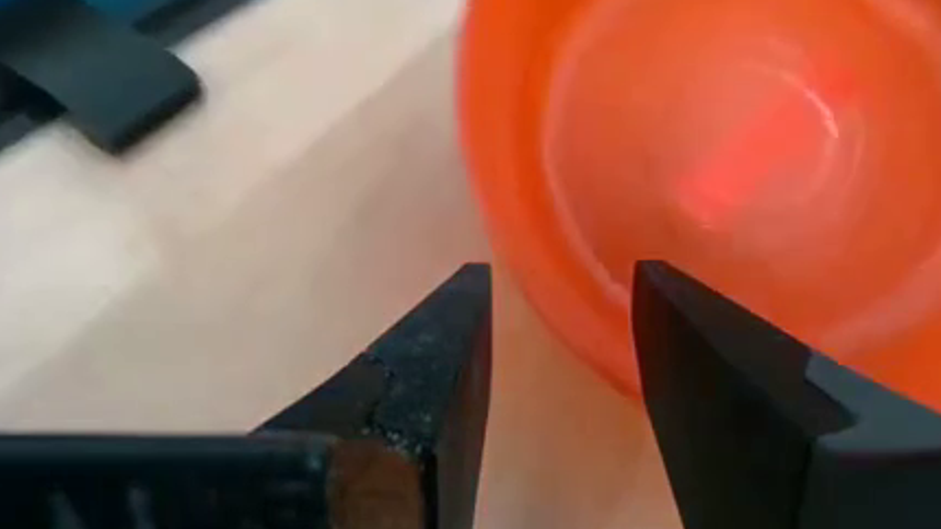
hand lined up w/ the orange bowl near (826, 51) to within 30 mm? Yes or no?
no
how far ahead of the gripper tips is the orange bowl near (826, 51) along its axis
[millimetres]
approximately 39 mm
